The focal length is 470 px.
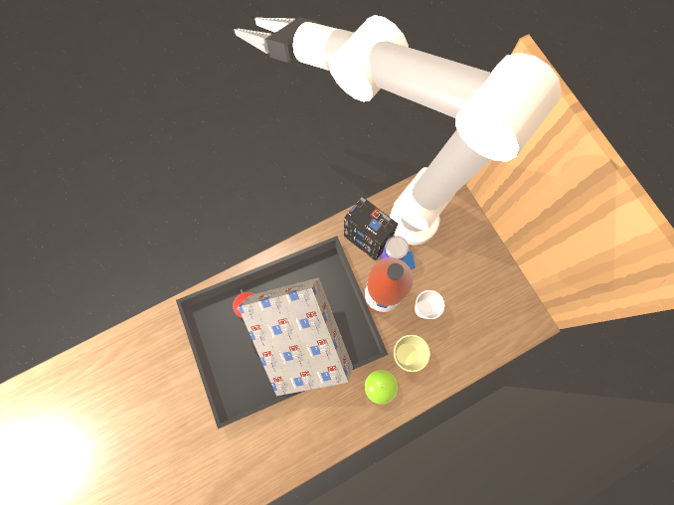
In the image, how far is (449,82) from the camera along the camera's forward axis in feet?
2.091

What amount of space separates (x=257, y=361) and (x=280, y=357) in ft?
0.487

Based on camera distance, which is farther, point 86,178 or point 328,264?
point 86,178

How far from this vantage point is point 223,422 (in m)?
1.016

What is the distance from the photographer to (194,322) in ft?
3.699

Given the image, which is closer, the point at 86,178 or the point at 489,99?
the point at 489,99

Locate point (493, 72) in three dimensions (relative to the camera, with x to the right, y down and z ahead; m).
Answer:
(0.206, -0.237, 0.602)

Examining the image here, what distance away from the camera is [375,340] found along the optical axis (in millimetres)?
1124

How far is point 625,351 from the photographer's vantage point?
181.4 cm

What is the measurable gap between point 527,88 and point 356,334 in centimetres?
71.4

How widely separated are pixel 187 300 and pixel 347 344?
15.29 inches

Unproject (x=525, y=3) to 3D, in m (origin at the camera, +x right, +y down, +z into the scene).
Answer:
(0.915, -1.209, 2.212)

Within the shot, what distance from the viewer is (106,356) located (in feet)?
3.694

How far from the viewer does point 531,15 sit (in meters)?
2.195

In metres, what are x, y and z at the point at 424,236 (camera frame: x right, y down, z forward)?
(0.219, -0.041, 1.152)

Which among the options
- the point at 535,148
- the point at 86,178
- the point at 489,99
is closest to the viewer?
the point at 489,99

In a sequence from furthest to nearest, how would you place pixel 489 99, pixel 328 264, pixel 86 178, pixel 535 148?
1. pixel 86 178
2. pixel 328 264
3. pixel 535 148
4. pixel 489 99

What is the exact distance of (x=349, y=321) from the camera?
113.6cm

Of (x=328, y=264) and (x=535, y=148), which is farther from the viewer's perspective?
(x=328, y=264)

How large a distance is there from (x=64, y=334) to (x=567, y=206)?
72.23 inches

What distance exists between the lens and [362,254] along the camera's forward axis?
1178mm

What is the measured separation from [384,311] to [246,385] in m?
0.366

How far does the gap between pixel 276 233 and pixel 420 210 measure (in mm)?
1057
